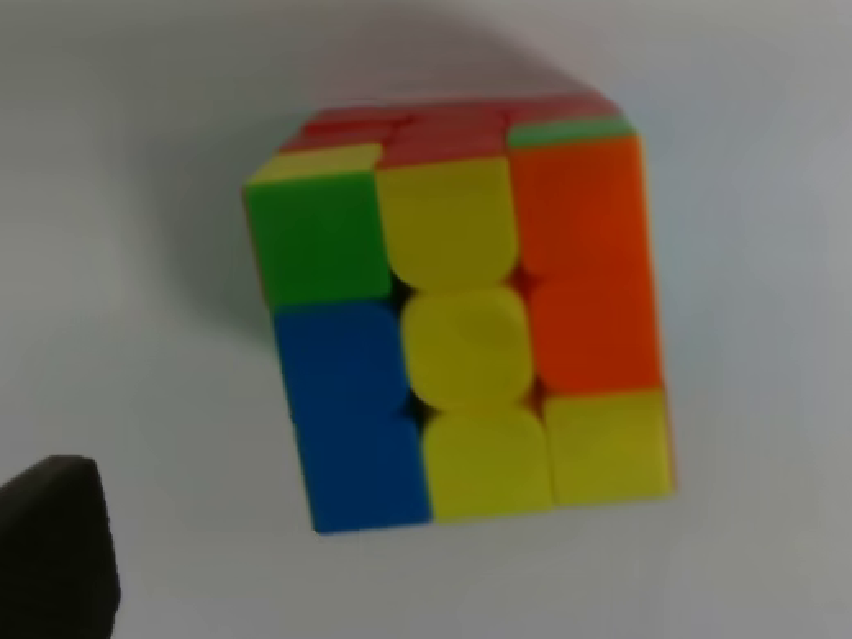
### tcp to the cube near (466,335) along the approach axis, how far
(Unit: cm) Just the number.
2.8

